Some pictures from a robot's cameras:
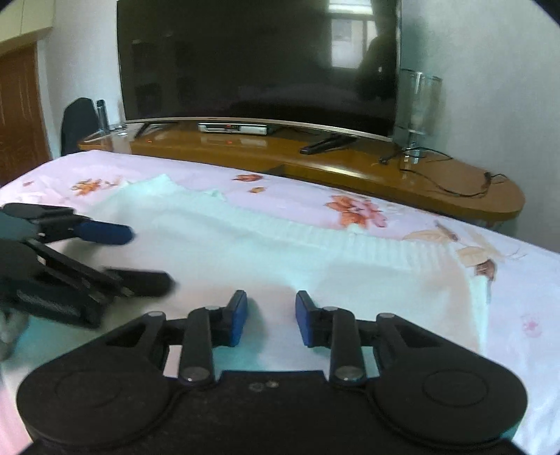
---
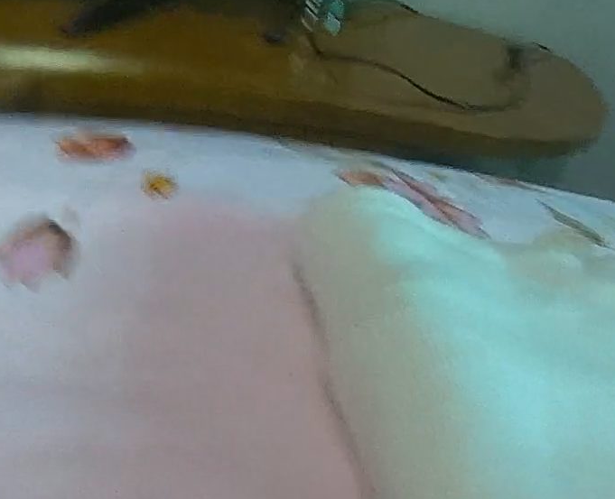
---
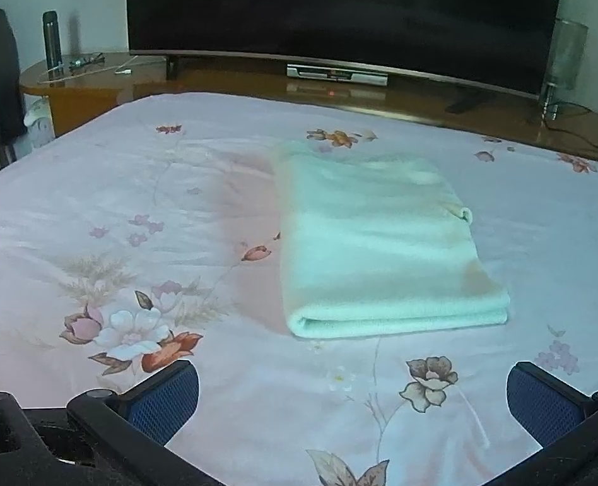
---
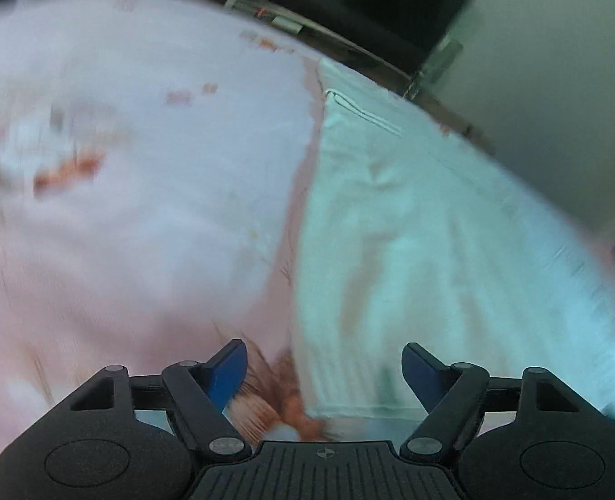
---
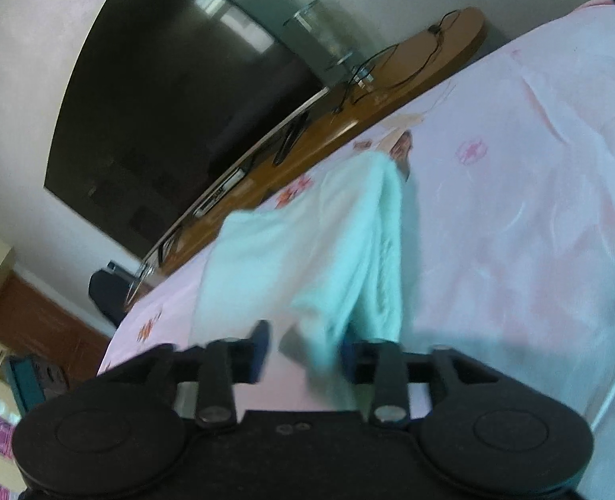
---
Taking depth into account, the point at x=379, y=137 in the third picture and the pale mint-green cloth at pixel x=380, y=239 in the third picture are 12 in apart.
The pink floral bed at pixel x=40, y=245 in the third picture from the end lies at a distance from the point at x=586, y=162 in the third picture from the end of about 32 in.
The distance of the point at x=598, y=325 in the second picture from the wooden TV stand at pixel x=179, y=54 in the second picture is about 20 in.
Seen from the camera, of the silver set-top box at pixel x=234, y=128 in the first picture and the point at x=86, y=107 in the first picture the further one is the point at x=86, y=107 in the first picture.
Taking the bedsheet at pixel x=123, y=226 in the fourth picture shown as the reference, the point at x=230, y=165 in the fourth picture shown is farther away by 3 in.
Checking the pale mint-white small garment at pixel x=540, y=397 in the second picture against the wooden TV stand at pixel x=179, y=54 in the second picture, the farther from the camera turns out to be the wooden TV stand.
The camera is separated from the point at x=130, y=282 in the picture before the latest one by 6 in.
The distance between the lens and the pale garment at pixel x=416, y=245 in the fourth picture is 11 in.
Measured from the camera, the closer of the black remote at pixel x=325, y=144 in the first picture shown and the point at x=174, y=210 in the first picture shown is the point at x=174, y=210 in the first picture shown.
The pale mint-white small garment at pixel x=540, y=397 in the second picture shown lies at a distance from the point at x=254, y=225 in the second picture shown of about 6 in.
